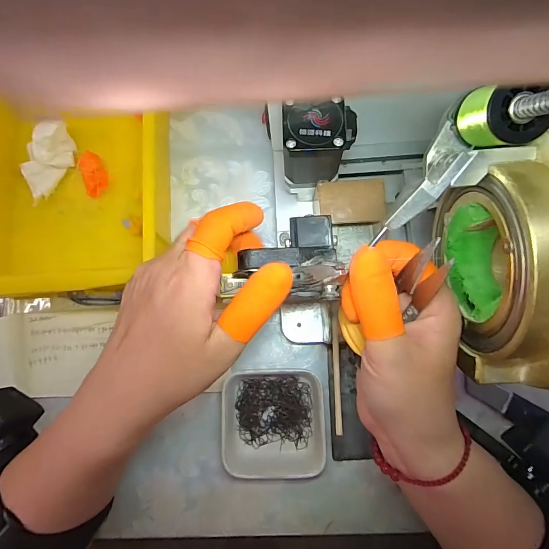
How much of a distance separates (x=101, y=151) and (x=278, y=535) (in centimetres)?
37.6

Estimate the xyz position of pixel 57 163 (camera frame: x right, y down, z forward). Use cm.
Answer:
(-20.8, -10.6, 34.6)

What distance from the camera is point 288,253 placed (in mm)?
201

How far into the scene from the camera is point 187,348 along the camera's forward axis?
0.571ft

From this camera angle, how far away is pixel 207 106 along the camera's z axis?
367mm

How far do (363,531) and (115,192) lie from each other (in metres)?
0.37

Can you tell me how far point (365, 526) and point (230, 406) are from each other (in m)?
0.15

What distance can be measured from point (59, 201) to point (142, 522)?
293 millimetres

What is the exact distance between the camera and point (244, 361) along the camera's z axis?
321 mm

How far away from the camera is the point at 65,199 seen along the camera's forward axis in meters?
0.34

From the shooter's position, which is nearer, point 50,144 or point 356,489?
point 356,489

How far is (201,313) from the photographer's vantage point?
0.574 feet

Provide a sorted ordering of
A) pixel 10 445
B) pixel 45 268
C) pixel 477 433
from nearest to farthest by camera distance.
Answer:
1. pixel 10 445
2. pixel 477 433
3. pixel 45 268

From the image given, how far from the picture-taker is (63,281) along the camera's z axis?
1.090ft

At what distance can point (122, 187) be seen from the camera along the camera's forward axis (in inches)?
13.82

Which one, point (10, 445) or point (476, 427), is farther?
point (476, 427)

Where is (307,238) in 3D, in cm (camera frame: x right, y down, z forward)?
(1.9, -2.1, 21.0)

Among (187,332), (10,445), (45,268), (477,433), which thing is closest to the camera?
(187,332)

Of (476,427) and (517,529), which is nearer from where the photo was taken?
(517,529)

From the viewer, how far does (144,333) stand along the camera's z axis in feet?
0.58

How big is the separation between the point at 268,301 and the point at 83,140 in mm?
285

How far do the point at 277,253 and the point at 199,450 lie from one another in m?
0.21

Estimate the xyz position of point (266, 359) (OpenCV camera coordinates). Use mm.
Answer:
(-7, 76, 321)
